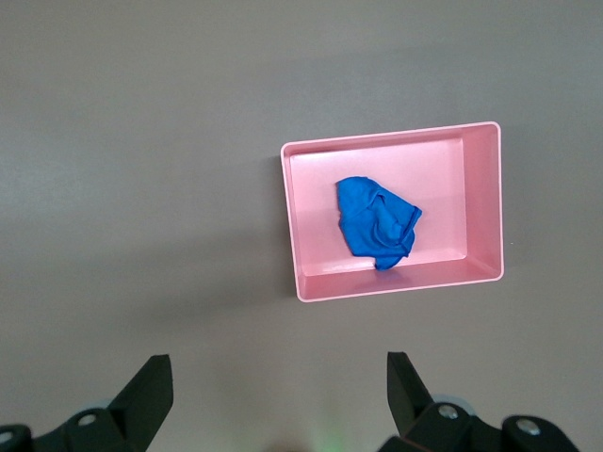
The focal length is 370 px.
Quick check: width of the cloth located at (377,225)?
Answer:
14.9 centimeters
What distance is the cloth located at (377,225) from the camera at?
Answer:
62.3 centimeters
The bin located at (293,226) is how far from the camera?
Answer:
60.0 centimeters
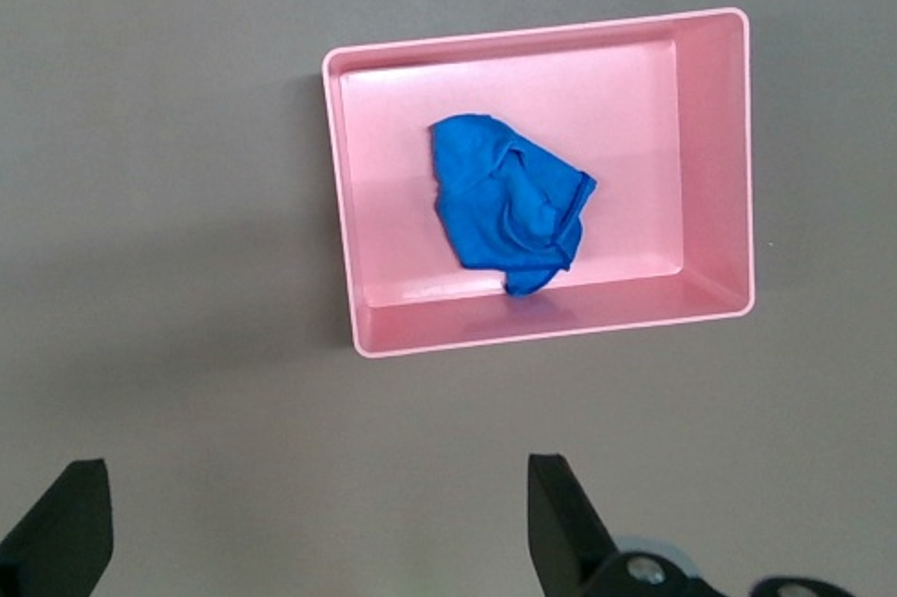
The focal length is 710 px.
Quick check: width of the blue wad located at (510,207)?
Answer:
14.6 centimeters
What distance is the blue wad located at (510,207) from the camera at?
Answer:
62.1 centimeters
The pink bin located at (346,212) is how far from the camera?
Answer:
58.7 centimeters
